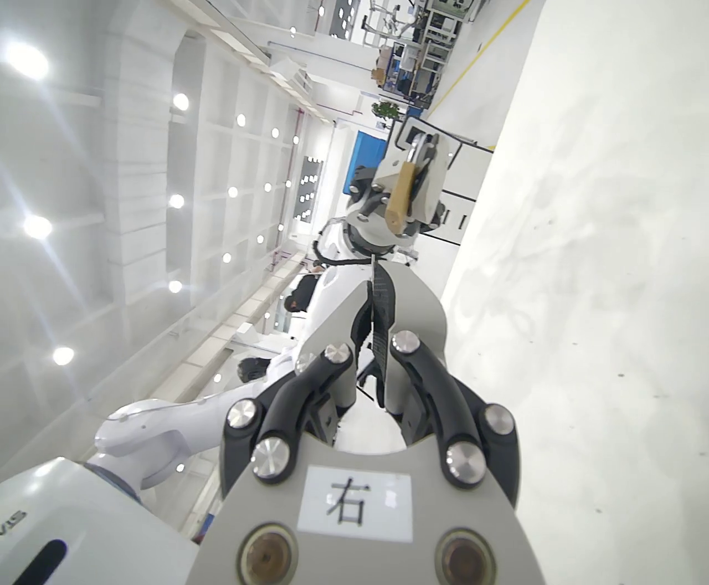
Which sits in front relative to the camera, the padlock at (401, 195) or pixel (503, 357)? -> the padlock at (401, 195)
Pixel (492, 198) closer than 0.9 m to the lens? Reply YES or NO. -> YES
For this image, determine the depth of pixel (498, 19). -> 3.053 m
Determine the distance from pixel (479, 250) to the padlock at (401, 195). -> 0.303 m
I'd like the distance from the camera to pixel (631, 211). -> 0.185 m
